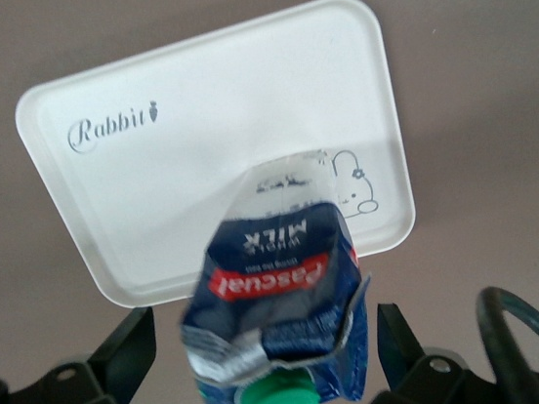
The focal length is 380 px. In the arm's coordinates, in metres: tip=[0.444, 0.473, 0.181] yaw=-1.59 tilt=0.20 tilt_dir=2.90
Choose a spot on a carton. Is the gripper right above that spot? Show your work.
Carton: at (280, 270)
Spot straight below the gripper: (266, 310)
Gap right in the picture ≈ 0.005 m
Gap up in the picture ≈ 0.007 m
Picture right, in the arm's axes = (cos(yaw), sin(yaw)) = (cos(-1.59), sin(-1.59)) = (-0.019, -1.000)
Picture up, in the arm's axes = (-sin(yaw), cos(yaw)) = (1.000, -0.019)
Move = gap right × picture right + gap up × picture up = 0.005 × (-0.019, -1.000) + 0.007 × (1.000, -0.019) = (0.007, -0.005) m
Target = tip + move = (0.444, 0.473) + (0.007, -0.005) = (0.451, 0.468) m
Length of the move = √(0.007² + (-0.005)²) = 0.009 m
Lined up (within 0.02 m)? 0.009 < 0.02, so yes
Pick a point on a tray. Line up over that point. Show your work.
Tray: at (173, 191)
Spot straight below the gripper: (266, 310)
Gap right in the picture ≈ -0.100 m
Gap up in the picture ≈ -0.011 m (as if seen from straight overhead; perspective puts the point's pixel above the landing spot)
Picture right, in the arm's axes = (cos(yaw), sin(yaw)) = (cos(-1.59), sin(-1.59)) = (-0.019, -1.000)
Picture up, in the arm's axes = (-sin(yaw), cos(yaw)) = (1.000, -0.019)
Move = gap right × picture right + gap up × picture up = -0.100 × (-0.019, -1.000) + (-0.011) × (1.000, -0.019) = (-0.009, 0.100) m
Target = tip + move = (0.444, 0.473) + (-0.009, 0.100) = (0.435, 0.573) m
Length of the move = √((-0.009)² + 0.100²) = 0.100 m
Lined up to begin with (within 0.02 m)? 0.100 ≥ 0.02, so no
